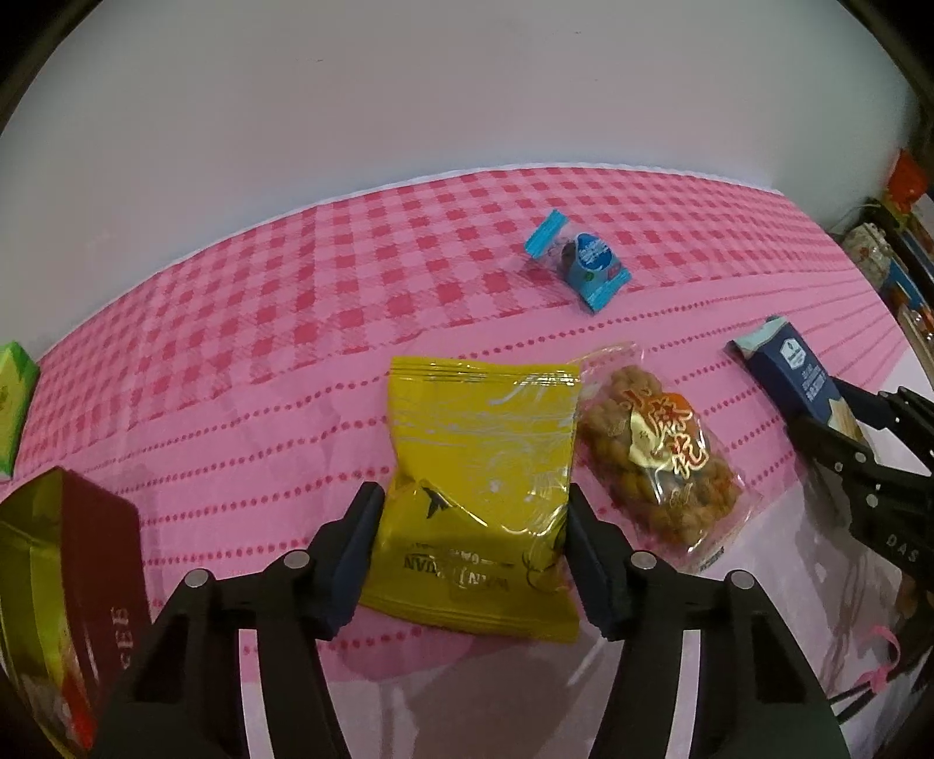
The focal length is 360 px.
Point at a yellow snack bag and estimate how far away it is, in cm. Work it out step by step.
Location: (479, 467)
Edge pixels: (387, 495), (567, 503)
Span in pixels = sqrt((567 - 387)^2 + (503 - 495)^2) = 180 px
Physical span: about 5.3 cm
Distance = focal length * physical span / span in pixels = 360 * 5.3 / 180 = 10.6 cm
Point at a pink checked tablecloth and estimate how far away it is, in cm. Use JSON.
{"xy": [327, 327], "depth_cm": 16.9}
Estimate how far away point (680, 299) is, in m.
0.179
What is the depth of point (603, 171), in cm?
26.9
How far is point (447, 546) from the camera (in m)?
0.095
